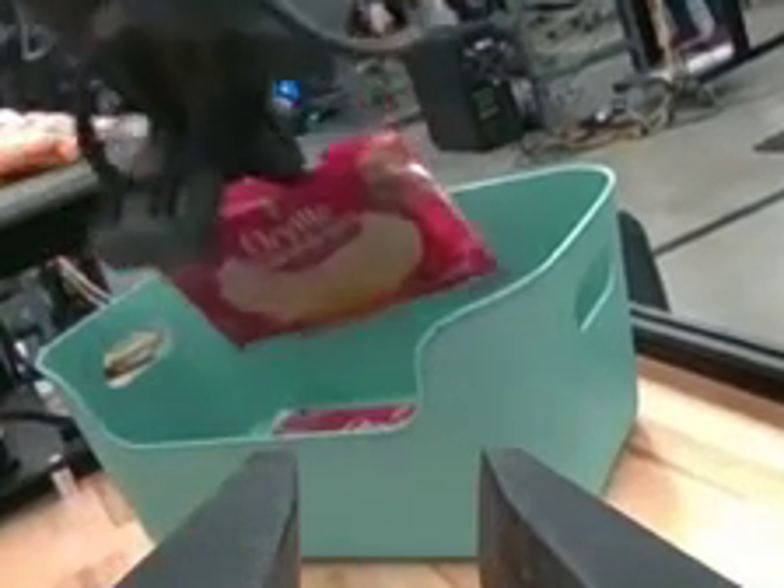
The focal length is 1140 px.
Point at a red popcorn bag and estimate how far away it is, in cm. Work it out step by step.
Position in the image: (309, 243)
Opposite edges: (182, 292), (445, 196)
Size in pixels = √((445 − 182)² + (292 − 196)²) = 280 px
Physical size ≈ 13.6 cm
Depth = focal length × physical size ÷ size in pixels = 1140 × 13.6 ÷ 280 = 55.4 cm
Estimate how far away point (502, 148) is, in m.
4.484
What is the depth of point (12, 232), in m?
1.022
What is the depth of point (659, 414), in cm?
54.6
